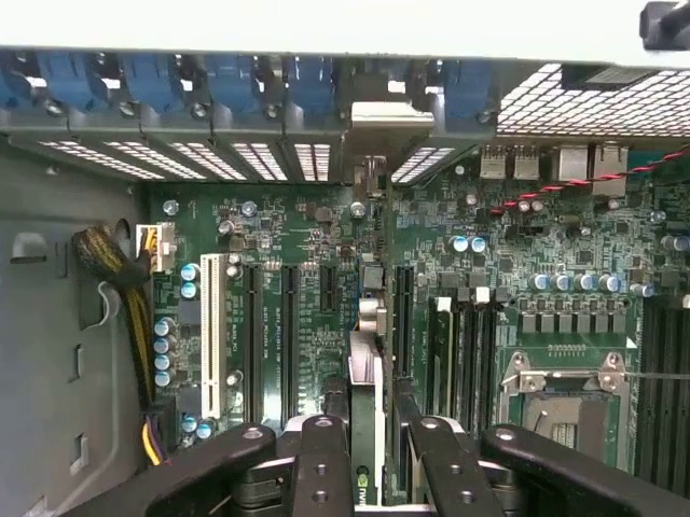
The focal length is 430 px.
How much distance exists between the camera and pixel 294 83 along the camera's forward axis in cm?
10.7

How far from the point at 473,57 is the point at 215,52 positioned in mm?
50

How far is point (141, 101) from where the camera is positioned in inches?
4.39

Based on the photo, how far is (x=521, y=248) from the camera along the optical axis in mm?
236

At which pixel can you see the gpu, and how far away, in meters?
(367,377), 0.138 meters

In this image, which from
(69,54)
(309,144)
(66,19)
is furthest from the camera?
(309,144)

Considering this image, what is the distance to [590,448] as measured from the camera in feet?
0.794

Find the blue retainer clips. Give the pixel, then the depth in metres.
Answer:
(291,80), 0.107 metres

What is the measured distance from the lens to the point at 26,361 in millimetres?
144

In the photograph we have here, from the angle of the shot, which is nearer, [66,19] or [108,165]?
[66,19]

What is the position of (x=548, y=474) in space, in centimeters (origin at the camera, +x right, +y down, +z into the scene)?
(4.2, 4.4, 8.7)

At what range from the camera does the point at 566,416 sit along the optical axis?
0.240 meters

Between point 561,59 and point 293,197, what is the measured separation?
163 mm

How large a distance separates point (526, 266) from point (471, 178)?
0.192 ft

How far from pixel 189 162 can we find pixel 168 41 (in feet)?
0.306

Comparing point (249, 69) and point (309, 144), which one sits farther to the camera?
point (309, 144)

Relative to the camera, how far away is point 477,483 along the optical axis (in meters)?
0.079

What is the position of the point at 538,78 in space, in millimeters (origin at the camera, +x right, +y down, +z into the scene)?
(60, -57, 129)

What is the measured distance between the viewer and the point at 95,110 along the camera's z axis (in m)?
0.117
